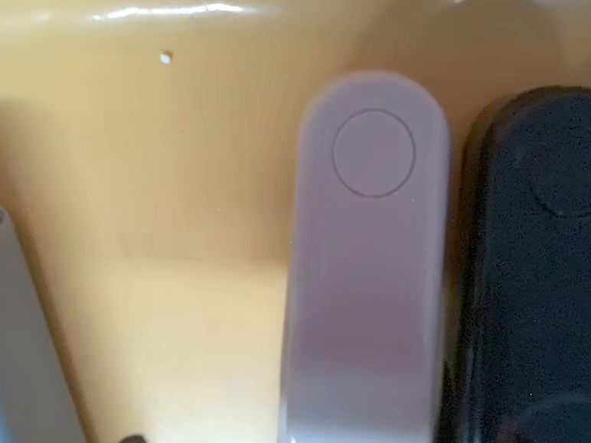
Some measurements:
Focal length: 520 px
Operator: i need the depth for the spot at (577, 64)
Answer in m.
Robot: 0.116
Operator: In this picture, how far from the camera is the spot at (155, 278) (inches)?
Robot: 5.5
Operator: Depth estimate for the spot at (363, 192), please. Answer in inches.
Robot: 3.9
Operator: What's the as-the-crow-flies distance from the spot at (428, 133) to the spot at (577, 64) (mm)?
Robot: 48
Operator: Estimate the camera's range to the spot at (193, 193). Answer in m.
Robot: 0.134
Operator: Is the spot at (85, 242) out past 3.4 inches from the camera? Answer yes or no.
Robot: yes
